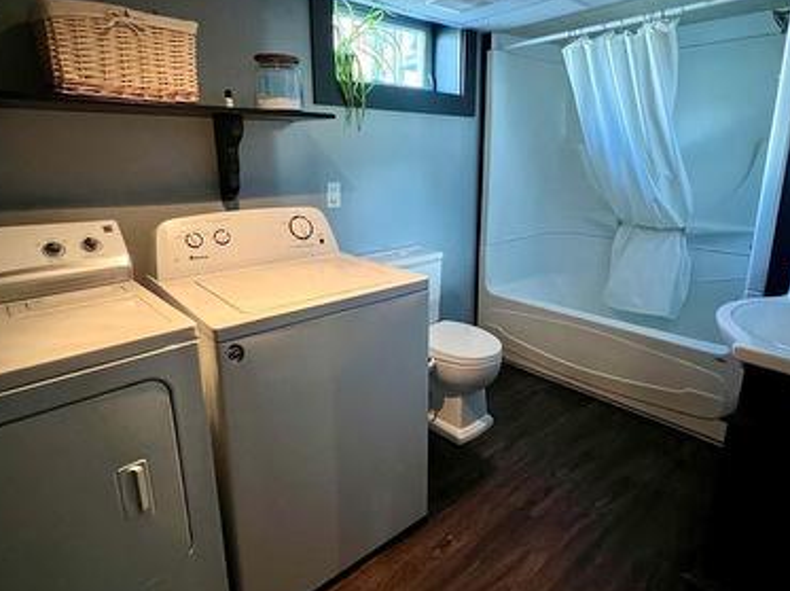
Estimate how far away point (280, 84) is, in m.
1.704
